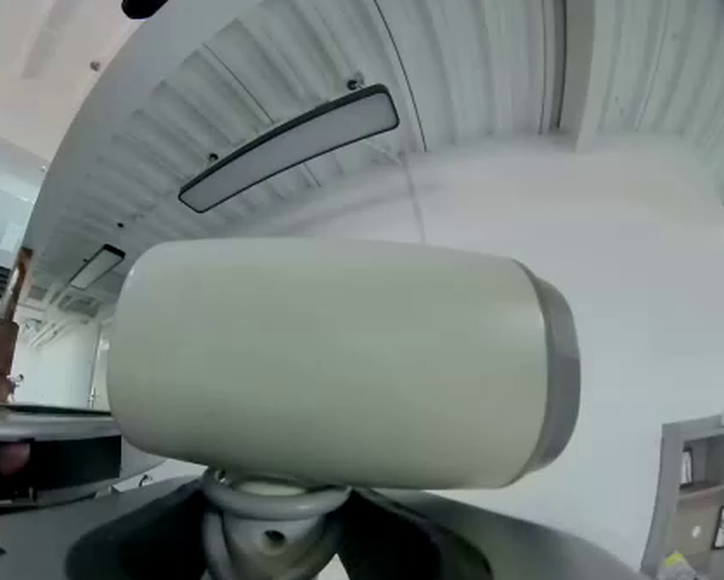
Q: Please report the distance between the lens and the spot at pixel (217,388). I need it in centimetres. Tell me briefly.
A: 4.7 centimetres from the camera.
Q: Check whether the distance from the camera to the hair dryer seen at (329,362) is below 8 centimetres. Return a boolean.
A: true
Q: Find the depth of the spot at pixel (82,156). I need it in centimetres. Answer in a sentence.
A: It's roughly 102.2 centimetres from the lens.
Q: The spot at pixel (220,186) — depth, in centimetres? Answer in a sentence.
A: I'd estimate 127.0 centimetres.
